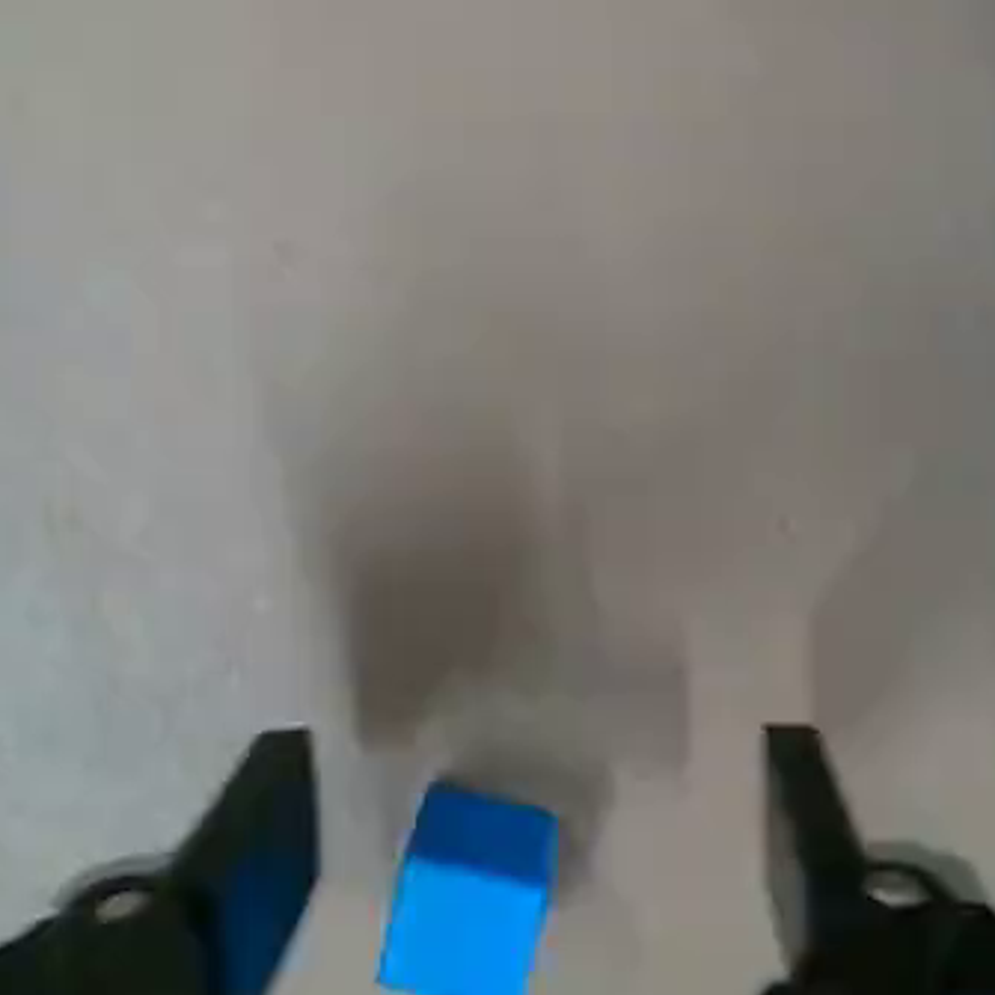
What movement along the gripper's own three axes takes its tips to the small blue magnetic cube located at (476, 865)?
left 0.9 cm, then down 1.2 cm, then back 0.6 cm

